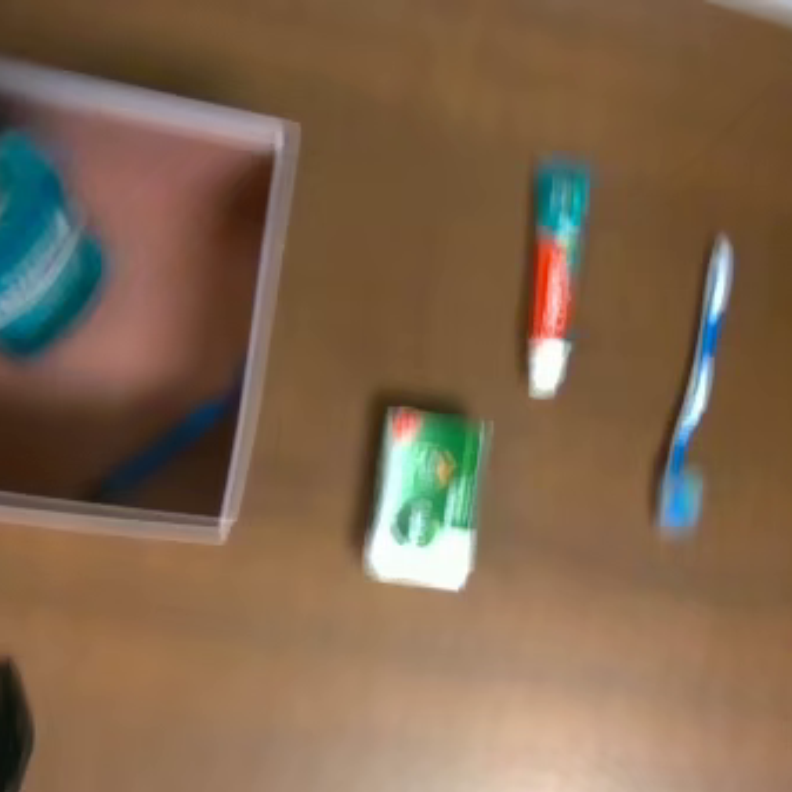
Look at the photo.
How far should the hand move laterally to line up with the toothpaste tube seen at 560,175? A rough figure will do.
right: 4 inches
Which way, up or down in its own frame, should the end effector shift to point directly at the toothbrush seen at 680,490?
down
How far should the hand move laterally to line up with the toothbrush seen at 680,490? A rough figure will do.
right: 7 inches
